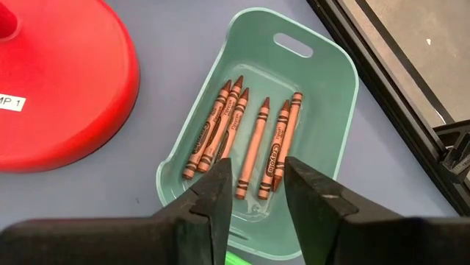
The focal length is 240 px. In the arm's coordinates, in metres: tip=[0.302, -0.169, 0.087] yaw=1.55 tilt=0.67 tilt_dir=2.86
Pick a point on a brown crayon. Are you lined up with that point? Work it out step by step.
Brown crayon: pixel (250, 158)
Going straight down, the gripper lands at: (225, 185)
Error right in the picture ≈ 0.020 m
Error up in the picture ≈ 0.020 m
Picture right, in the arm's axes = (cos(yaw), sin(yaw)) = (cos(1.55), sin(1.55)) = (0.021, 1.000)
Picture up, in the arm's axes = (-sin(yaw), cos(yaw)) = (-1.000, 0.021)
Move = error right * picture right + error up * picture up = 0.020 * (0.021, 1.000) + 0.020 * (-1.000, 0.021) = (-0.020, 0.020) m
New position = tip + move = (0.302, -0.169) + (-0.020, 0.020) = (0.282, -0.149) m
Length of the move = sqrt((-0.020)^2 + 0.020^2) = 0.028 m
Lined up (within 0.02 m)? 0.028 >= 0.02, so no
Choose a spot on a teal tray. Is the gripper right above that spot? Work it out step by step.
Teal tray: pixel (281, 71)
Going straight down, the gripper lands at: (225, 185)
Error right in the picture ≈ 0.048 m
Error up in the picture ≈ 0.100 m
Picture right, in the arm's axes = (cos(yaw), sin(yaw)) = (cos(1.55), sin(1.55)) = (0.021, 1.000)
Picture up, in the arm's axes = (-sin(yaw), cos(yaw)) = (-1.000, 0.021)
Move = error right * picture right + error up * picture up = 0.048 * (0.021, 1.000) + 0.100 * (-1.000, 0.021) = (-0.099, 0.050) m
New position = tip + move = (0.302, -0.169) + (-0.099, 0.050) = (0.203, -0.119) m
Length of the move = sqrt((-0.099)^2 + 0.050^2) = 0.111 m
Lined up (within 0.02 m)? 0.111 >= 0.02, so no
